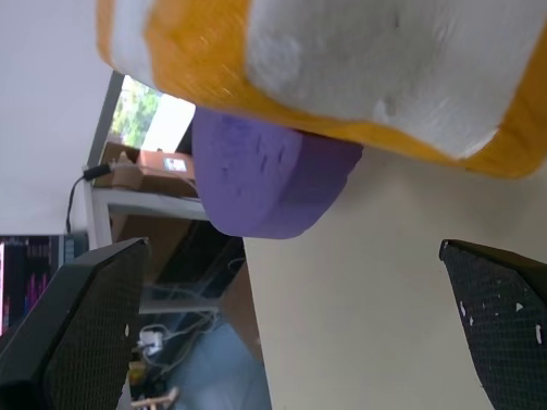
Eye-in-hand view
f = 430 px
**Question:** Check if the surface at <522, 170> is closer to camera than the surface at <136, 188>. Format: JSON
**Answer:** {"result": true}

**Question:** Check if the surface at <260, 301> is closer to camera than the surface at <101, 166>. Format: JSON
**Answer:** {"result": true}

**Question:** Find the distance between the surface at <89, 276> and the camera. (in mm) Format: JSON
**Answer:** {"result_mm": 71}

